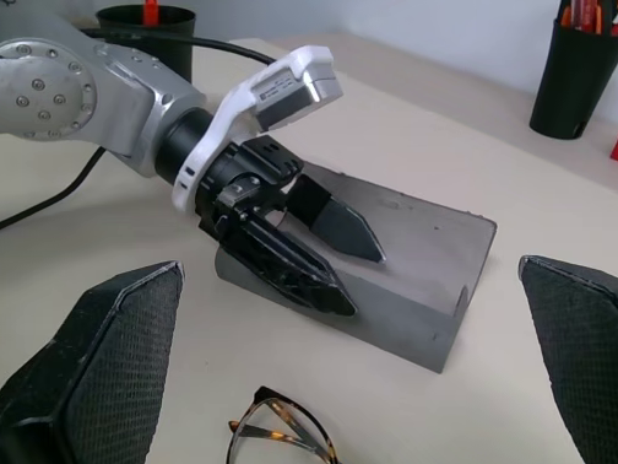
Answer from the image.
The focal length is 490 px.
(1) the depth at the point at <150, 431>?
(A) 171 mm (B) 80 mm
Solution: (B)
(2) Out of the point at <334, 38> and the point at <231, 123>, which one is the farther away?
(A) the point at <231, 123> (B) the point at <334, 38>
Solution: (B)
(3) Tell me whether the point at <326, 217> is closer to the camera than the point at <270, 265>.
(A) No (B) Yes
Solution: (A)
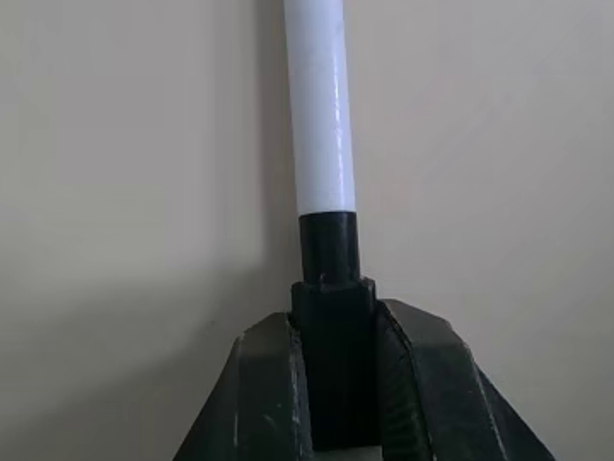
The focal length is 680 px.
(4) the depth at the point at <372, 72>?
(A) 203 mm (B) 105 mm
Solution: (B)
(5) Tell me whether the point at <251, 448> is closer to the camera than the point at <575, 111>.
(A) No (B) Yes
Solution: (B)
